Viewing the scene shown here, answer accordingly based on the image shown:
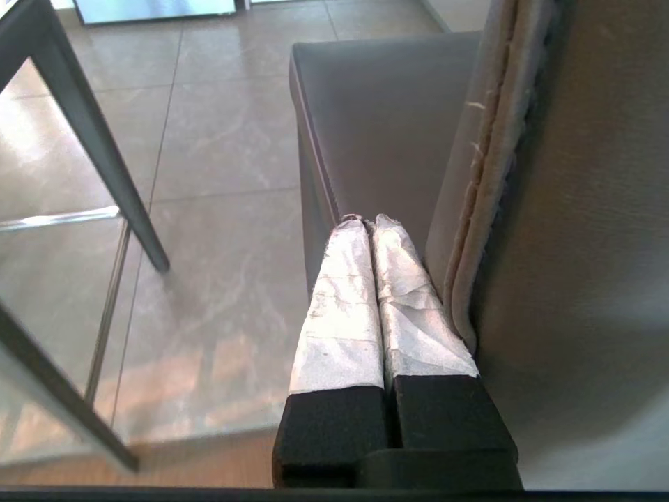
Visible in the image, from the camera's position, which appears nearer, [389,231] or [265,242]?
[389,231]

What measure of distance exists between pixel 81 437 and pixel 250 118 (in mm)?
1086

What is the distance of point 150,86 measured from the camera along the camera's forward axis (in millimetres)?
1568

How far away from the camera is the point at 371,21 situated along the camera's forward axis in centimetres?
198.3

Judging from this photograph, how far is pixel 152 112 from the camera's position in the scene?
1453 mm

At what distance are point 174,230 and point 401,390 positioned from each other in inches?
43.01

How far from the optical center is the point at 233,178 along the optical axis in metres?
1.24

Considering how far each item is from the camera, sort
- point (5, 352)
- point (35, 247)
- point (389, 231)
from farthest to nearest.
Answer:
point (35, 247), point (5, 352), point (389, 231)

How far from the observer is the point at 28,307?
3.057 feet

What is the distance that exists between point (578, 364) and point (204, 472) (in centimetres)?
74.3

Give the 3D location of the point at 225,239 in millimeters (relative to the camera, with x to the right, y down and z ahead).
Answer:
(-261, -28, 1080)

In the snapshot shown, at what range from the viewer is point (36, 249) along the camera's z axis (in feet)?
3.40

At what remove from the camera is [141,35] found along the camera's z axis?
1.84 m

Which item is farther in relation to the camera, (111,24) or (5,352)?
(111,24)

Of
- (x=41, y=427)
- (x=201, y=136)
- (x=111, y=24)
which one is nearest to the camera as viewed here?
(x=41, y=427)

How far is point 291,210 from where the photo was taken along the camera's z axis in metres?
1.15

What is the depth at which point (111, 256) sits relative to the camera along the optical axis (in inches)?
40.59

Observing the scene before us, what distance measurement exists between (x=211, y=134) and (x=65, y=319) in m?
0.70

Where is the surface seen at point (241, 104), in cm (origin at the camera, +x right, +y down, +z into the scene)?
(-30.8, -48.7, 149.5)

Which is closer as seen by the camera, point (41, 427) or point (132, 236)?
point (41, 427)

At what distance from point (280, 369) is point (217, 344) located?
0.14m

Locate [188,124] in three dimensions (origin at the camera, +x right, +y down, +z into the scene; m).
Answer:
(-0.458, -0.398, 1.414)

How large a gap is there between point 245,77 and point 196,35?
1.418 ft
